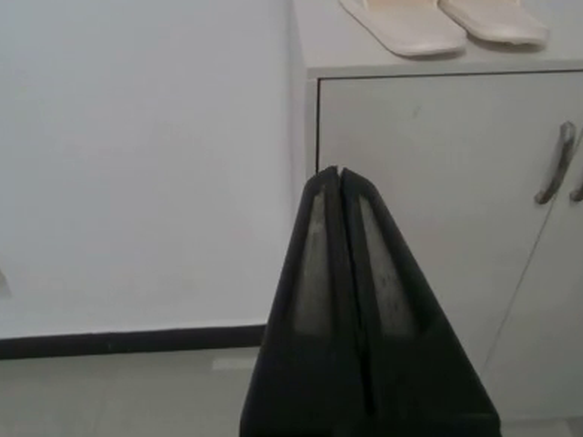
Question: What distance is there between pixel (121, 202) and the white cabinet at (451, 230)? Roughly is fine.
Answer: That's roughly 58 cm.

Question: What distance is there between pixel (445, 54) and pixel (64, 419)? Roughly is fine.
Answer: That's roughly 104 cm.

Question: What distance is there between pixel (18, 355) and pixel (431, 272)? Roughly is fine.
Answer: That's roughly 97 cm.

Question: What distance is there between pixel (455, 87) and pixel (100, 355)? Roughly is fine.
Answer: That's roughly 100 cm.

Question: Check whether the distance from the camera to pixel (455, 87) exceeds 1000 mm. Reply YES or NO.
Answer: NO.

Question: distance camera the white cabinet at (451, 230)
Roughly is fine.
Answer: About 56 cm.

